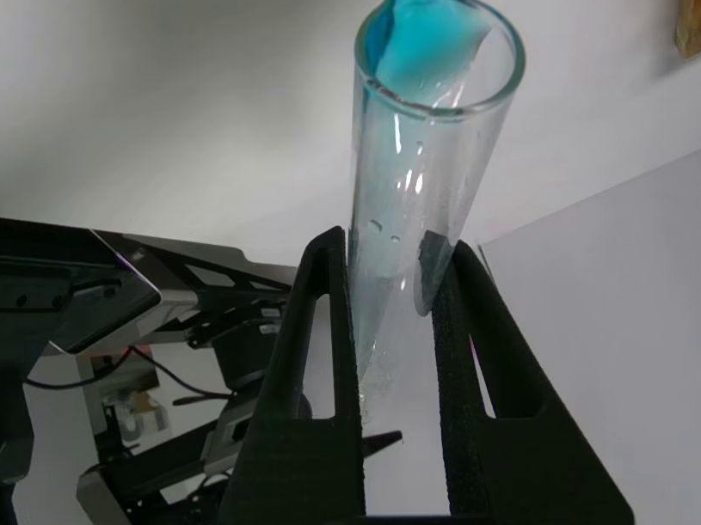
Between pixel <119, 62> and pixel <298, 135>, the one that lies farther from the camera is pixel <298, 135>.
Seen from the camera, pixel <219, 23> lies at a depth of 8.6 inches.
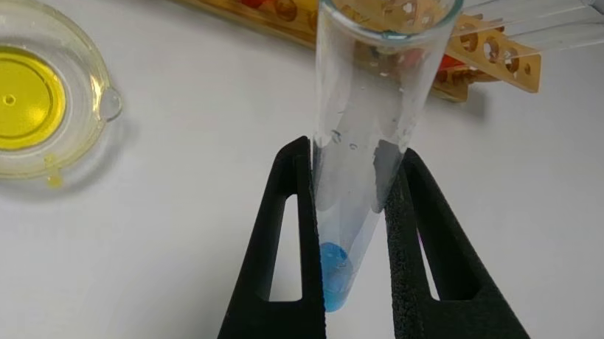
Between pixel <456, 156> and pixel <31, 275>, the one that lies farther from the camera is pixel <456, 156>.
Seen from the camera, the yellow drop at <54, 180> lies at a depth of 10.9 inches.
